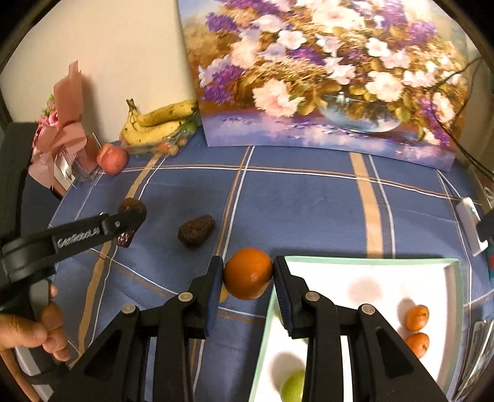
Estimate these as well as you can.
Someone facing the camera is told to glance toward the flower painting. With 12 o'clock straight ahead, should they glance nearer 3 o'clock or 9 o'clock? 9 o'clock
If a printed copy of the photo were rotated by 180 degrees once, where would the flower painting be, right or left? left
Looking from the bottom of the picture upward, is the orange at pixel x=247, y=272 seen later than the flower painting? no
Turn the image a quarter turn anticlockwise: which of the orange at pixel x=247, y=272 or the flower painting is then nearer the left-hand edge? the flower painting
